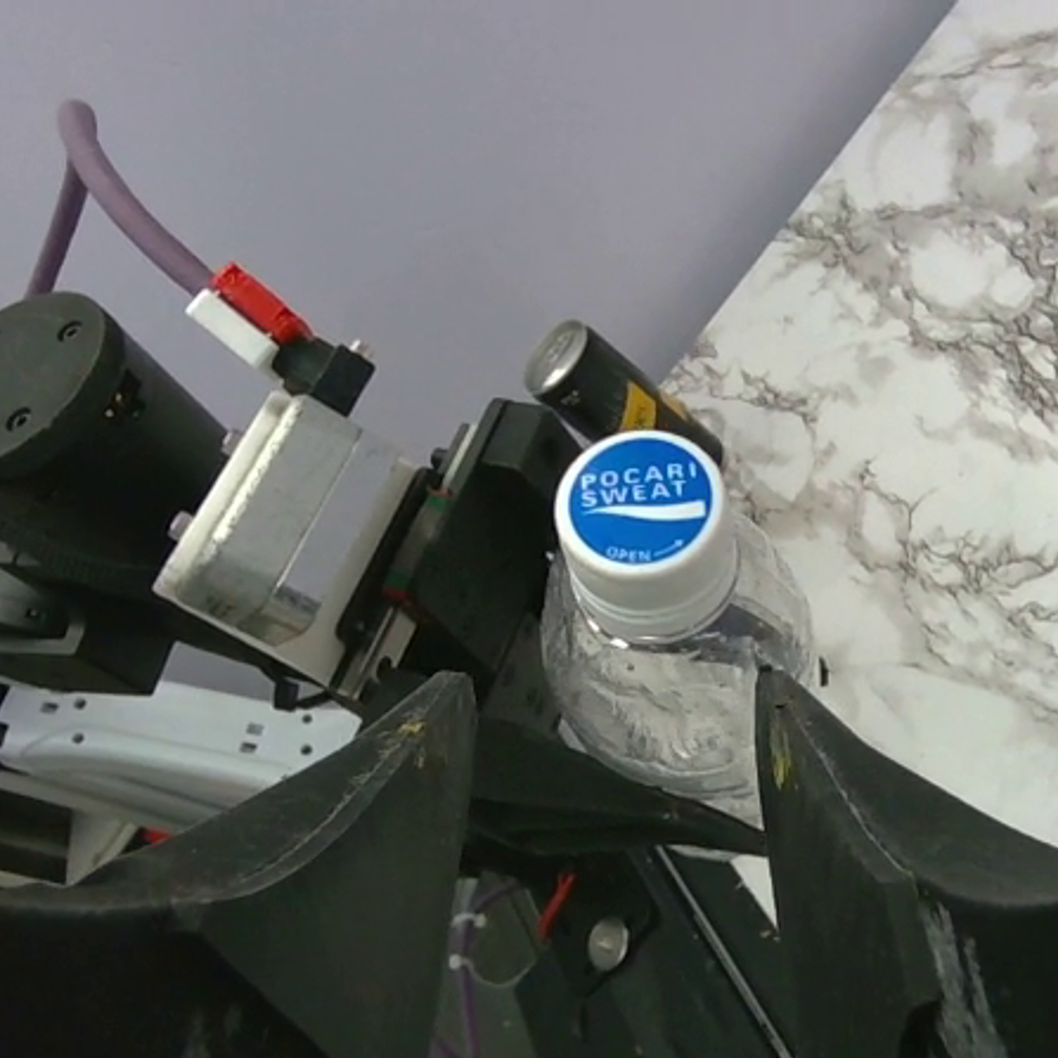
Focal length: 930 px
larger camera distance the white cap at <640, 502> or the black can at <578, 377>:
The black can
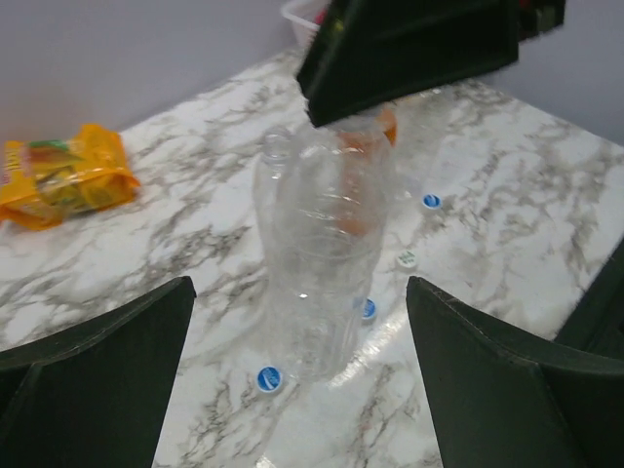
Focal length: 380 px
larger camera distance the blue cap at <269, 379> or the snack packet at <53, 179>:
The snack packet
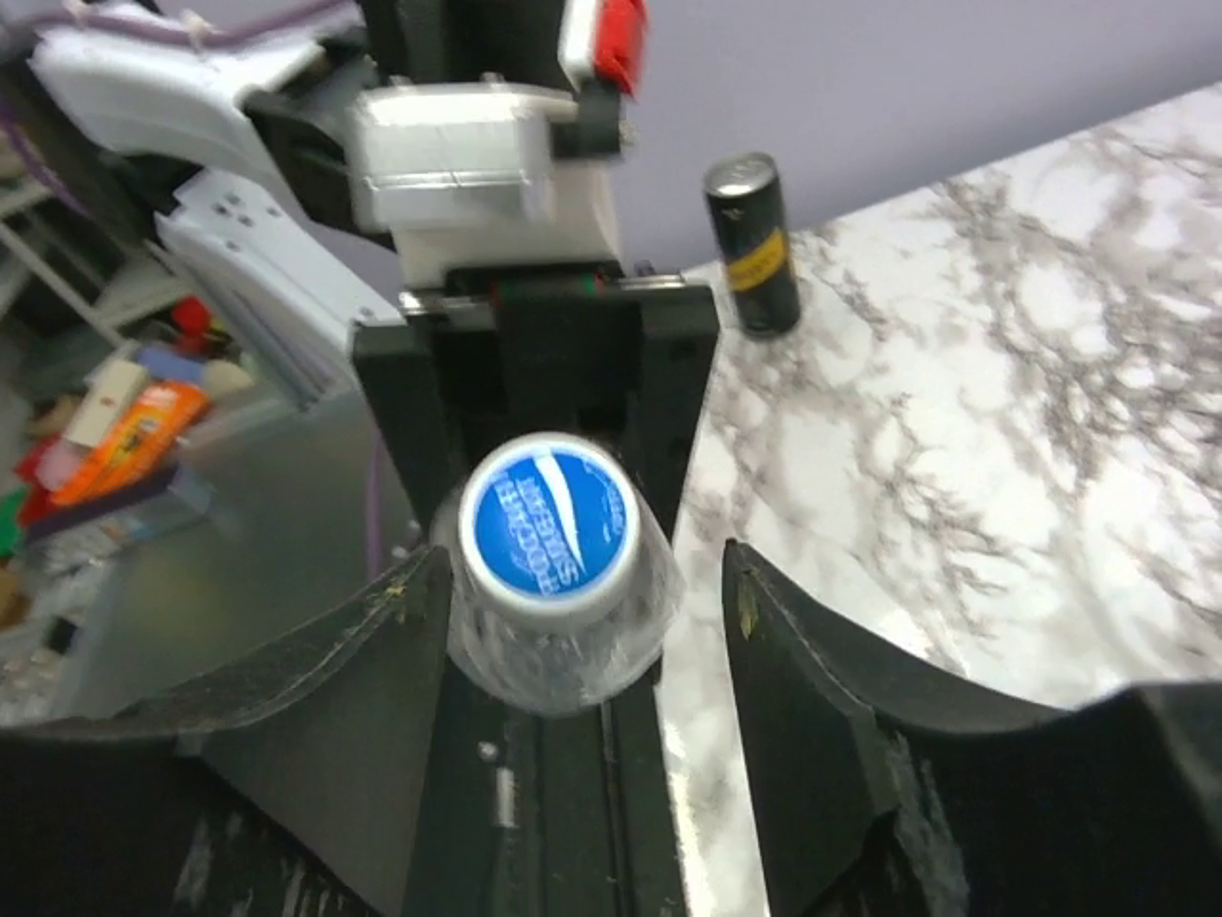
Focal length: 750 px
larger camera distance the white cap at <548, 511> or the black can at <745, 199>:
The black can
